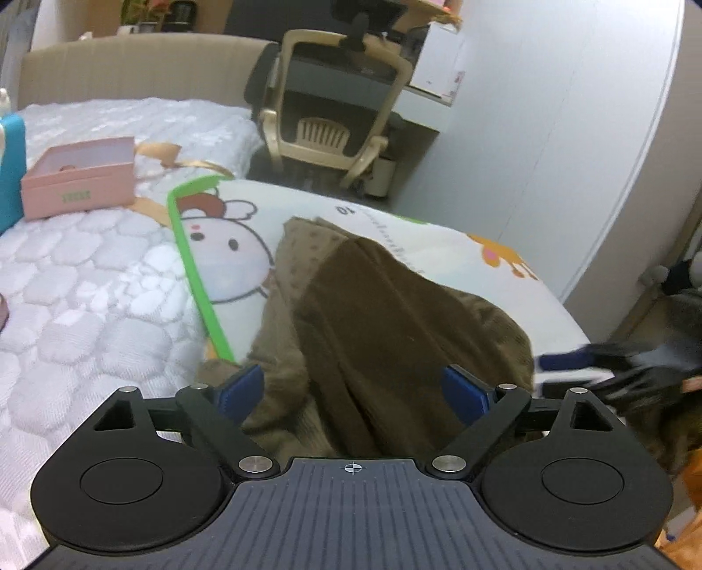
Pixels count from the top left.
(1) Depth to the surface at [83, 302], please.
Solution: approx. 24.6 centimetres
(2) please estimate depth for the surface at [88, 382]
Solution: approx. 19.0 centimetres
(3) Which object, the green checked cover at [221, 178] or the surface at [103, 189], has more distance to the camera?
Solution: no green checked cover in view
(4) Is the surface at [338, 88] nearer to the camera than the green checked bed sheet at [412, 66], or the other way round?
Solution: no green checked bed sheet in this image
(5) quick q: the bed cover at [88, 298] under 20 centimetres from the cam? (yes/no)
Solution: no
